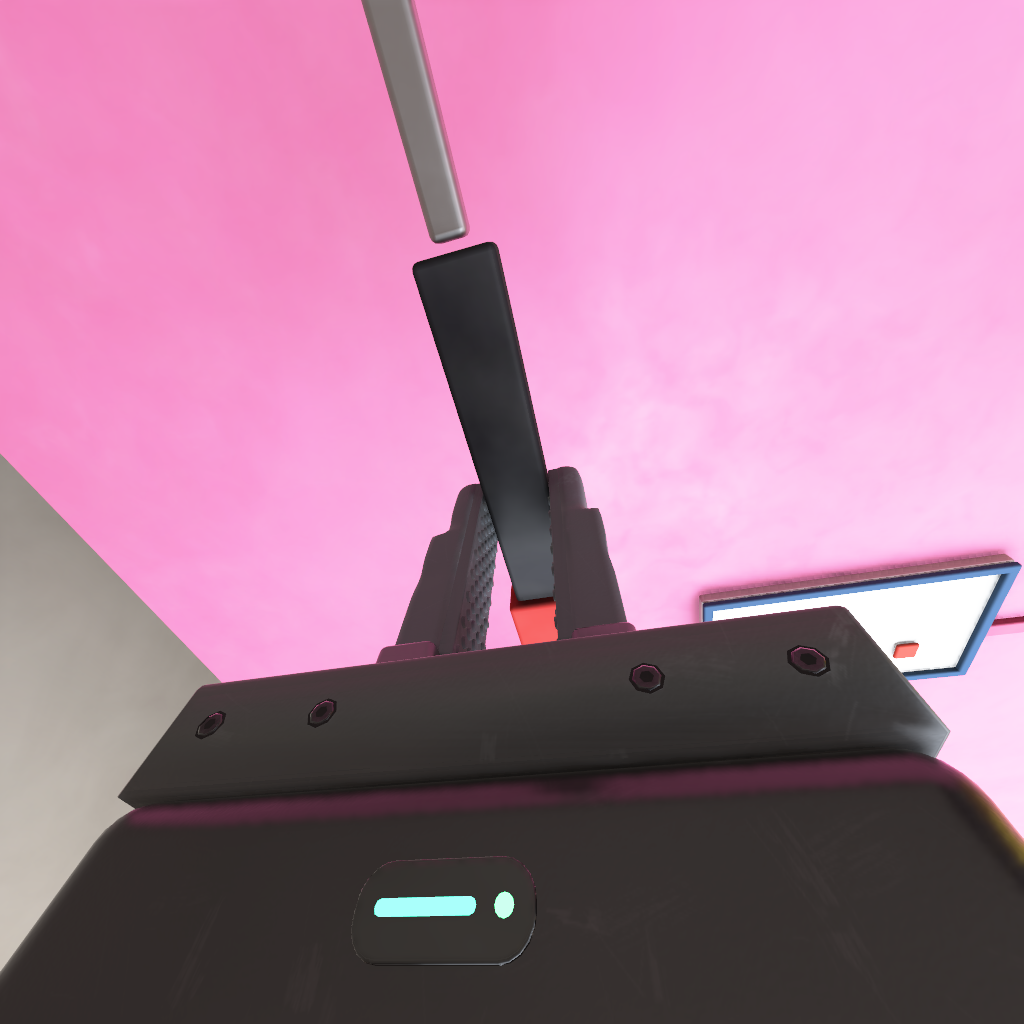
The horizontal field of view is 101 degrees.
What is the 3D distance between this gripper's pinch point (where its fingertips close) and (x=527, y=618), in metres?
0.048

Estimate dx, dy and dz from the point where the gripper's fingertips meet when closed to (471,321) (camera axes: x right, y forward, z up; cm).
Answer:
(-1.5, -4.3, 4.5)

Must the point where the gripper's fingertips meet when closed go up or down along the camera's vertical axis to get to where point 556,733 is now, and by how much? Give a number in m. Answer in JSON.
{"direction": "down", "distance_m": 0.034}

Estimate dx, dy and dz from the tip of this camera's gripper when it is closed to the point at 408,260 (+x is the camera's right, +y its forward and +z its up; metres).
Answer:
(-0.065, 0.096, 0.144)

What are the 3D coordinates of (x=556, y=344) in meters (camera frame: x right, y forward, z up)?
(0.029, 0.273, 0.108)

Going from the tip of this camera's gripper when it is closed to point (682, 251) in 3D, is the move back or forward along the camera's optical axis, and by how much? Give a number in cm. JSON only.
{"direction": "forward", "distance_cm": 8.8}

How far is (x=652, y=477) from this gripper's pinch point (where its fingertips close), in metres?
0.198

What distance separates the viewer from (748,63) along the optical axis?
0.201 m

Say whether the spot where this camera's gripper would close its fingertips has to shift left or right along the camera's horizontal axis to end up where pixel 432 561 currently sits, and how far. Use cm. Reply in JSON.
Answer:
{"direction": "left", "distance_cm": 2.6}

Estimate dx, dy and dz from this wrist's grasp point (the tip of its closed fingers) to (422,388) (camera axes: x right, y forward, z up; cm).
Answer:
(-6.6, 13.8, 8.0)

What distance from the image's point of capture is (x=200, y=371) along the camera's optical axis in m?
0.292

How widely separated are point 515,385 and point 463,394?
0.050 feet

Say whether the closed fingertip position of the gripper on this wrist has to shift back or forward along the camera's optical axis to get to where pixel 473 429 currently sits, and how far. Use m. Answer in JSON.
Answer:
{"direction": "back", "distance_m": 0.027}

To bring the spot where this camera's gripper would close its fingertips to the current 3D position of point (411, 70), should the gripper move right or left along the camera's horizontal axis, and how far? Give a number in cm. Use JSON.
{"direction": "left", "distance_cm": 2.5}

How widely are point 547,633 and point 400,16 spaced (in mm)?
174

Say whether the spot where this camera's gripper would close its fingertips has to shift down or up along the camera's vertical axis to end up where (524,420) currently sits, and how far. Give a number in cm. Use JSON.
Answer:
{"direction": "up", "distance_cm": 2.2}

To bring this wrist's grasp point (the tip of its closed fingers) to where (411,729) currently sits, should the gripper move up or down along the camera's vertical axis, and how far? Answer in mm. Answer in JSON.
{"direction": "down", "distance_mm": 36}

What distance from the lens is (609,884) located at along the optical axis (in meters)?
0.041

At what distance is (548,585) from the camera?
161mm
